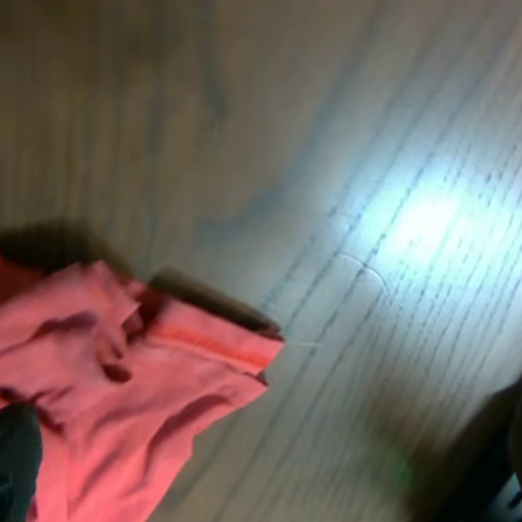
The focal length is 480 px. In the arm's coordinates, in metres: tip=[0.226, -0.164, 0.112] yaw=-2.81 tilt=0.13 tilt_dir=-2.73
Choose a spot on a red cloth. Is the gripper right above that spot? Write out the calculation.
Red cloth: pixel (130, 366)
Going straight down, the gripper lands at: (235, 226)
Error right in the picture: about -0.049 m
Error up in the picture: about -0.059 m
Picture right, in the arm's axes = (cos(yaw), sin(yaw)) = (cos(-2.81), sin(-2.81)) = (-0.946, -0.326)
Picture up, in the arm's axes = (-sin(yaw), cos(yaw)) = (0.326, -0.946)
Move = error right * picture right + error up * picture up = -0.049 * (-0.946, -0.326) + (-0.059) * (0.326, -0.946) = (0.027, 0.072) m
Target = tip + move = (0.226, -0.164) + (0.027, 0.072) = (0.253, -0.092) m
Length of the move = sqrt(0.027^2 + 0.072^2) = 0.077 m
Lined up (within 0.02 m)? 0.077 >= 0.02, so no
